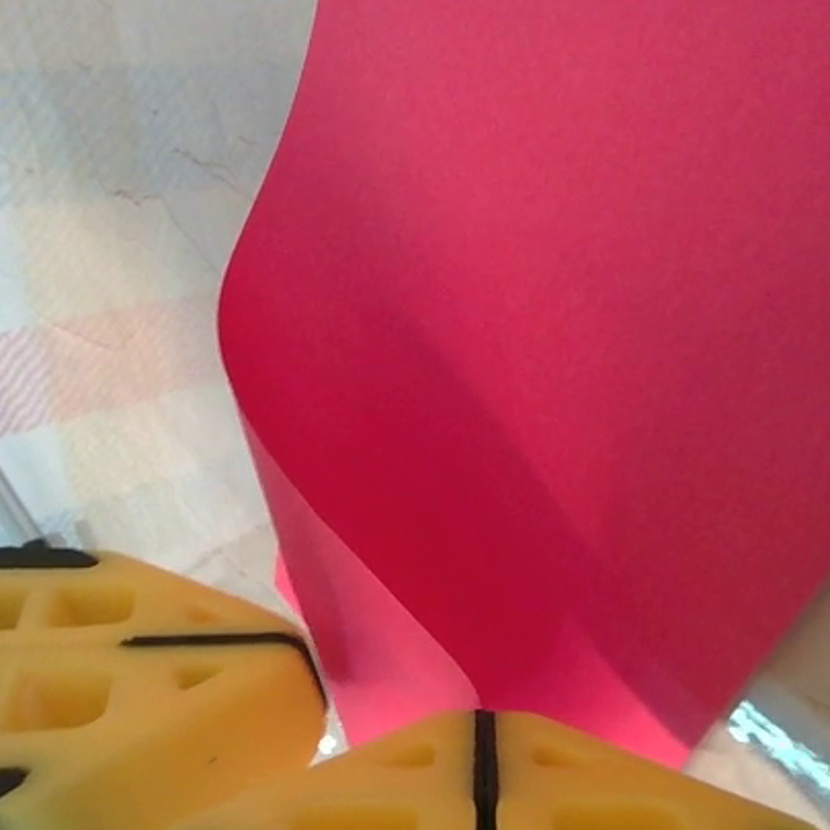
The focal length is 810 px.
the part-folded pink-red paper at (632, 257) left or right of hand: right
